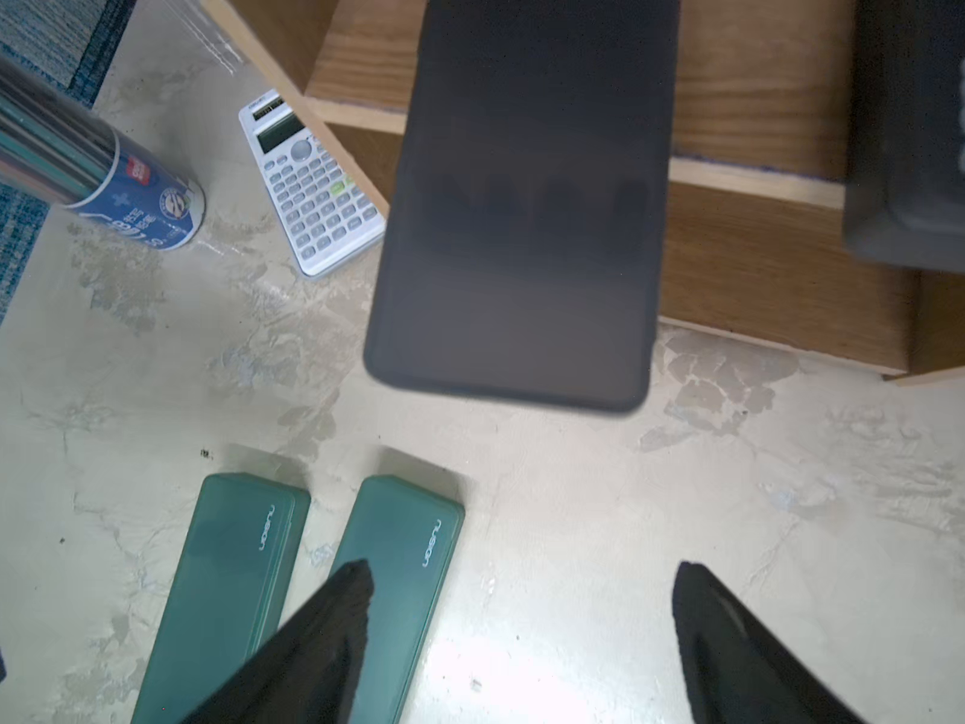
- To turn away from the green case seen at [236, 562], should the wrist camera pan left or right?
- right
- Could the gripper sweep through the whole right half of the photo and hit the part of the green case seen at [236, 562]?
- no
